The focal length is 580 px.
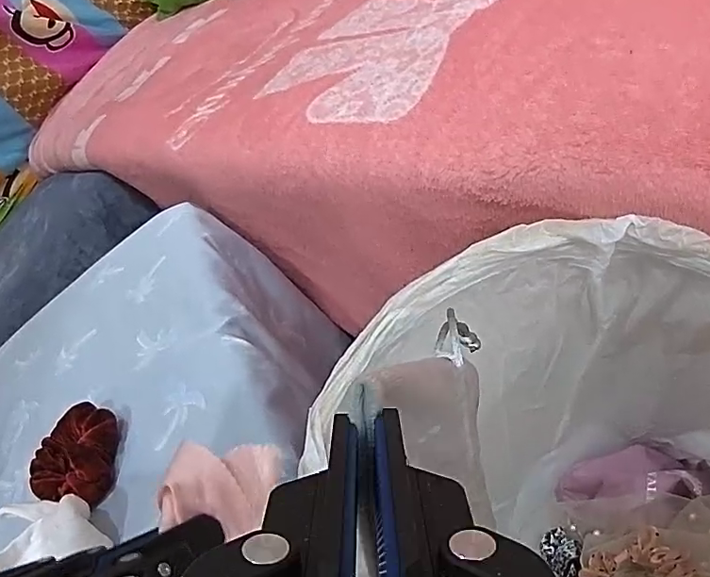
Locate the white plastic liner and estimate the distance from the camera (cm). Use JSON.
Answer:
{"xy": [644, 302], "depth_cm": 27.3}

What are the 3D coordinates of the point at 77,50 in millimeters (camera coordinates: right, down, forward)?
(-593, -509, 1076)

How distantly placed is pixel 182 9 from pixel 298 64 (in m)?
0.803

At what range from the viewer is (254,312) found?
0.433 metres

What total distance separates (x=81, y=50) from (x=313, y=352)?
981mm

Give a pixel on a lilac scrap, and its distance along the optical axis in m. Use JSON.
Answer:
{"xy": [625, 476], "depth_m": 0.351}

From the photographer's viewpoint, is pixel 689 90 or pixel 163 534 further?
pixel 689 90

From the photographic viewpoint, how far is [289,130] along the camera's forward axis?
438 mm

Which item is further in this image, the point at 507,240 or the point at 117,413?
the point at 117,413

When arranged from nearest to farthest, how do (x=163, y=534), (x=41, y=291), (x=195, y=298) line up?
(x=163, y=534) < (x=195, y=298) < (x=41, y=291)

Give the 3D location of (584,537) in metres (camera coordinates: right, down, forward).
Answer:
(0.153, 0.167, 0.345)

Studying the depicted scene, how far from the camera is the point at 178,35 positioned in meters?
0.954

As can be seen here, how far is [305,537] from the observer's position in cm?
8.6

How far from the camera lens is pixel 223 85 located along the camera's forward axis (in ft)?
1.995

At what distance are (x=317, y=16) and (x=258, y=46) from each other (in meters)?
0.084

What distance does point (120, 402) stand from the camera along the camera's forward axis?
397mm

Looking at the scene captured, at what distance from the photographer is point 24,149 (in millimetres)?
1060

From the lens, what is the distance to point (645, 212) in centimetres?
24.6

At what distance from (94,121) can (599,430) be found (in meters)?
0.846

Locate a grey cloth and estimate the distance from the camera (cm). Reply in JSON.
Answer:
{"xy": [427, 415], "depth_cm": 15.8}
